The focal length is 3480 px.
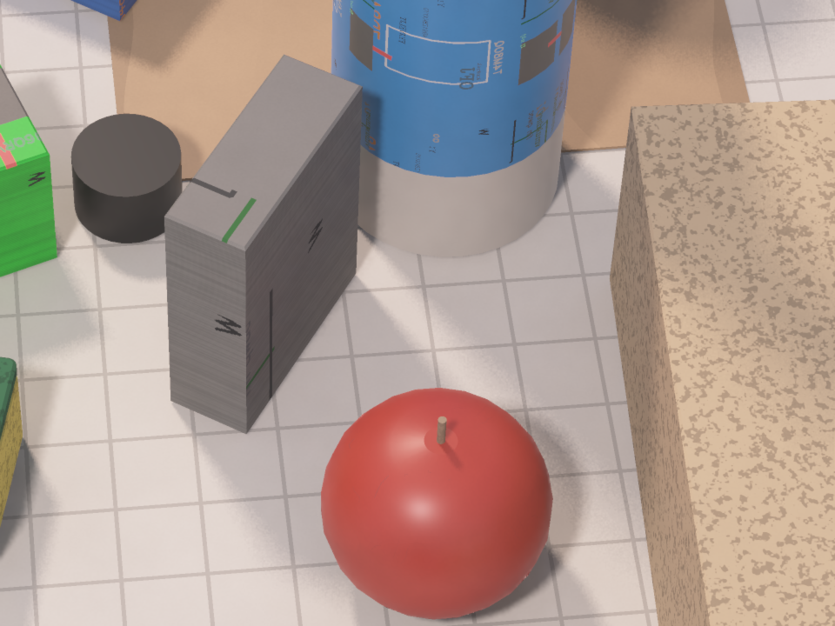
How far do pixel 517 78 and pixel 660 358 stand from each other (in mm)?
107

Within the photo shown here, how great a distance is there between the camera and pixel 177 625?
40.91 inches

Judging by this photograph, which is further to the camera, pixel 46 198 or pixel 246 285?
pixel 46 198

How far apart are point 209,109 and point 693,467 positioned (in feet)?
0.865

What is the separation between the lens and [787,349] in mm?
1003

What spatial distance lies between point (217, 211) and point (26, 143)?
94 mm

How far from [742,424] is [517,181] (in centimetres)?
15.6

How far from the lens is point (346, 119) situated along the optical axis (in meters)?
1.051

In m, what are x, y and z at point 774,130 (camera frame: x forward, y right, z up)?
(1.055, 0.108, 0.055)

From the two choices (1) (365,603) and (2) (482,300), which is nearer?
(1) (365,603)

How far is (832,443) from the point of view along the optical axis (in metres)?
0.983

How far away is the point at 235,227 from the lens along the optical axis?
39.99 inches

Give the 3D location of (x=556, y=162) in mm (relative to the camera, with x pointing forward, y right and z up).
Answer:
(1129, 45, 49)

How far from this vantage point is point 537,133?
109.8 cm

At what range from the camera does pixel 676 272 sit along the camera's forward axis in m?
1.019

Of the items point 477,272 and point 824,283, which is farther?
point 477,272

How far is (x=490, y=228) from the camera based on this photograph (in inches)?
44.15
